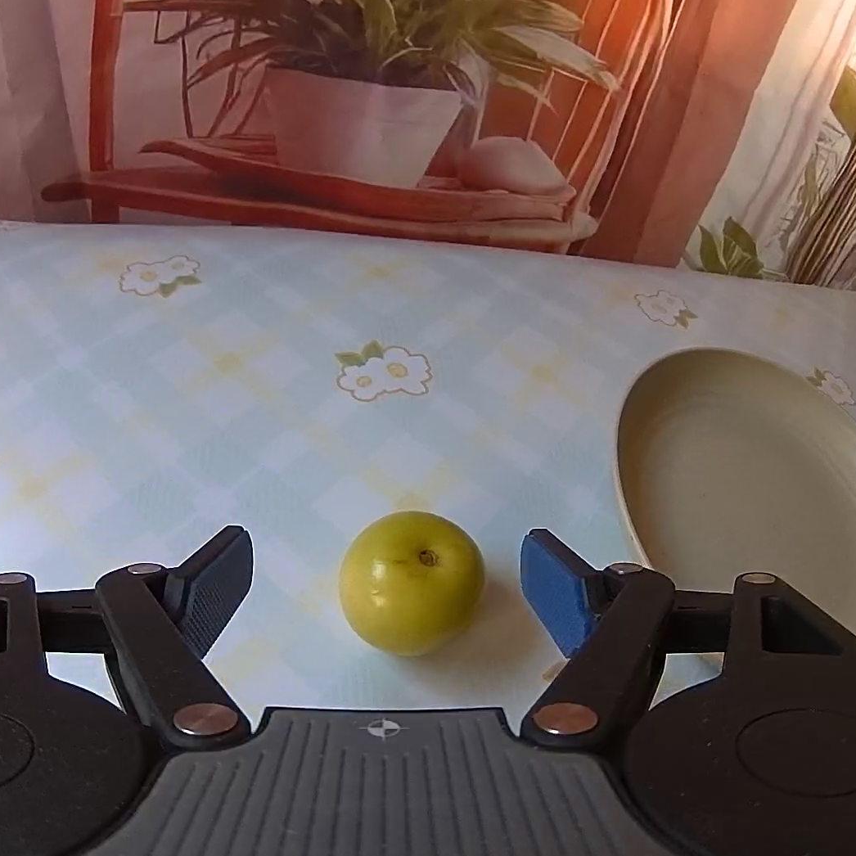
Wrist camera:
Edge to edge, how wide is the small round green fruit, in inches? No need to be exact.
2 inches
Can you see whether the floral tablecloth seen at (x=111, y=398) or the small round green fruit is farther from the camera?
the floral tablecloth
